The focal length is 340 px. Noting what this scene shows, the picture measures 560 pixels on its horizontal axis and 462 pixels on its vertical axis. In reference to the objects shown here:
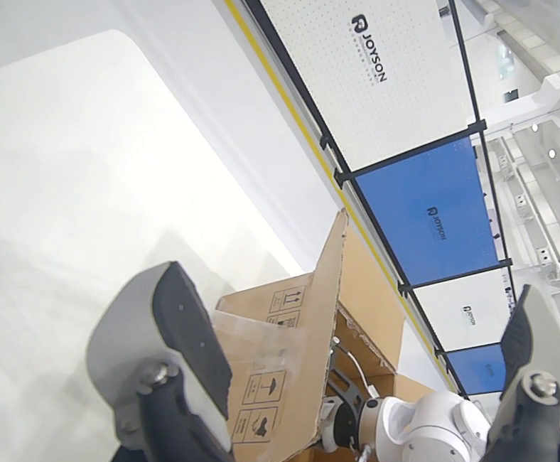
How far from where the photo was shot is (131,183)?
1.548 feet

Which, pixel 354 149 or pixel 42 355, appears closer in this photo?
pixel 42 355

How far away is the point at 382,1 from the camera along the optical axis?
204.3 centimetres

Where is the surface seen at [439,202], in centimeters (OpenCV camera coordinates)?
(137.2, -26.6, 281.1)

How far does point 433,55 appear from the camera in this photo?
7.062 feet

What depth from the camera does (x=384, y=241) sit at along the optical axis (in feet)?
10.512

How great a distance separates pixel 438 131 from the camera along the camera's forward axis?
2446 mm

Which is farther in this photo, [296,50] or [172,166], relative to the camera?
[296,50]

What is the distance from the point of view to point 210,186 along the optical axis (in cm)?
58.6

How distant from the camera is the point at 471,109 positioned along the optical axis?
90.75 inches

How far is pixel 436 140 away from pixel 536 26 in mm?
6003

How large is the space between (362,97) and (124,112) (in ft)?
7.303

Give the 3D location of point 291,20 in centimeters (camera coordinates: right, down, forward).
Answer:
(7.1, -130.2, 226.4)

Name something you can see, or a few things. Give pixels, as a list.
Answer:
- box (318,324)

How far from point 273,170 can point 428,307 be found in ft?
8.541

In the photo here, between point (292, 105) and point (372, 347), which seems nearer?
point (372, 347)

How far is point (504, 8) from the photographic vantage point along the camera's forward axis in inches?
251.40

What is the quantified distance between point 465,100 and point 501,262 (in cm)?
171.9
